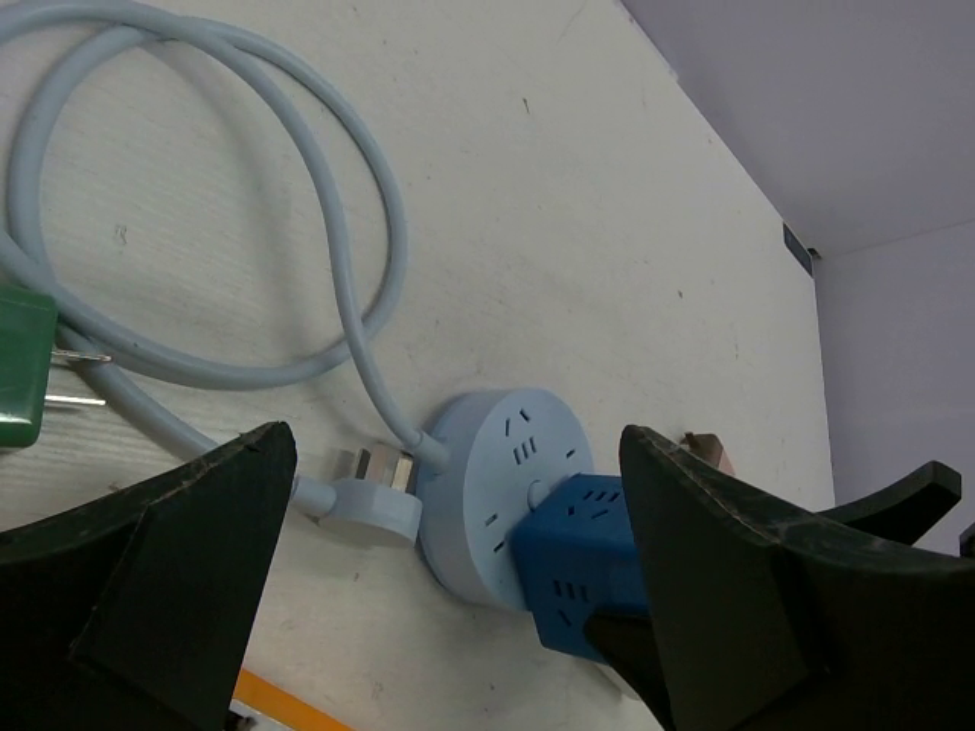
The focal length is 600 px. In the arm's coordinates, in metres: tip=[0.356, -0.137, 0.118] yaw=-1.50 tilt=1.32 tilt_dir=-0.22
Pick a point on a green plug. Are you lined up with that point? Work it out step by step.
Green plug: at (28, 312)
Spot straight below the gripper: (259, 473)
Offset right in the image: about -0.080 m
Offset up in the image: about 0.031 m
Image right, in the arm's axes = (cos(yaw), sin(yaw)) = (cos(-1.50), sin(-1.50)) = (0.071, -0.997)
Image up, in the arm's axes = (-sin(yaw), cos(yaw)) = (0.997, 0.071)
Move = offset right * image right + offset up * image up = -0.080 * (0.071, -0.997) + 0.031 * (0.997, 0.071) = (0.025, 0.082) m
New position = tip + move = (0.356, -0.137) + (0.025, 0.082) = (0.381, -0.055) m
Length of the move = sqrt(0.025^2 + 0.082^2) = 0.086 m
Lined up (within 0.02 m)? 0.086 >= 0.02, so no
